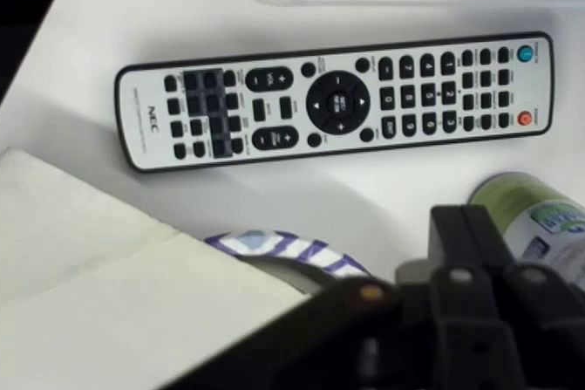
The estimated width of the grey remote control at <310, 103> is 5.0 centimetres.
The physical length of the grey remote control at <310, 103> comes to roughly 21.4 centimetres.
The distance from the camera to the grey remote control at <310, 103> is 30.7 centimetres.
